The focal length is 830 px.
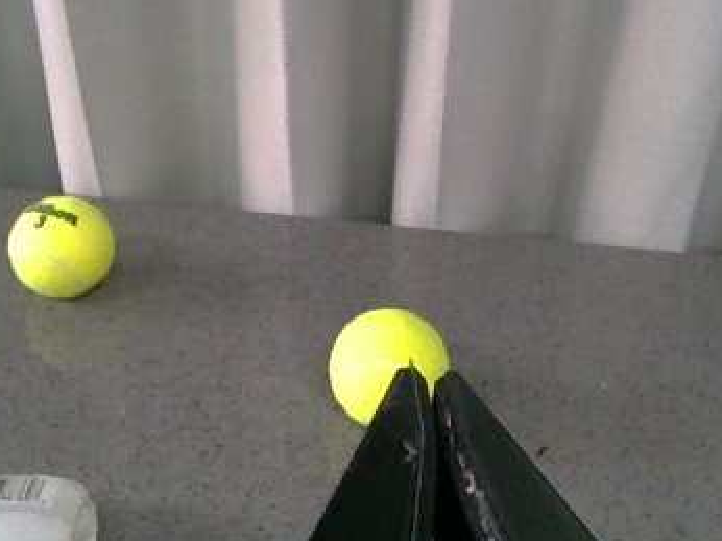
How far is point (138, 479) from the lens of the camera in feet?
1.462

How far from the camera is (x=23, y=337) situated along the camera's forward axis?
1.757ft

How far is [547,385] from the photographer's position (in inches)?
20.38

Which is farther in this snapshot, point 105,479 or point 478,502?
point 105,479

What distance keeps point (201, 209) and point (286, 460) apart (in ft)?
0.911

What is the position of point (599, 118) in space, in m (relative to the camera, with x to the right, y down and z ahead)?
(0.180, -0.115, 0.623)

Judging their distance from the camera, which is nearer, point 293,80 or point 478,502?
point 478,502

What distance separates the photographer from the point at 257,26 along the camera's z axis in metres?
0.589

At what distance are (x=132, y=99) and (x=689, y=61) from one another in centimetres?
41.7

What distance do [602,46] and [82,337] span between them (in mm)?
413

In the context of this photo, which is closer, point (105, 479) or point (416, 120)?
point (105, 479)

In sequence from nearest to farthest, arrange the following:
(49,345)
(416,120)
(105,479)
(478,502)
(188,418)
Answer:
(478,502), (105,479), (188,418), (49,345), (416,120)

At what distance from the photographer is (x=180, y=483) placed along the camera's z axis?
444 millimetres

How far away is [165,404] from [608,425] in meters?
0.257

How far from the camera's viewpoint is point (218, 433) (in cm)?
47.4

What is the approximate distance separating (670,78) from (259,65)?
0.296 meters

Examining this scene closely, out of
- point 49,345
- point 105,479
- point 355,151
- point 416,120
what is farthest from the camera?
point 355,151

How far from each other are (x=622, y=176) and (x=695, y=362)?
0.163m

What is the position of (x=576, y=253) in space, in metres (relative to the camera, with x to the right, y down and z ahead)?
(0.166, -0.014, 0.646)

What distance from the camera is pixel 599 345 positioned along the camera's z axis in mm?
553

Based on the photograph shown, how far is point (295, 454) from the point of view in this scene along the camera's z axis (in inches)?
18.27

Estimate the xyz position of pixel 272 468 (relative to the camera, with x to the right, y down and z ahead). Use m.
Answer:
(-0.048, 0.106, 0.454)

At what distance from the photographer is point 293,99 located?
0.610m
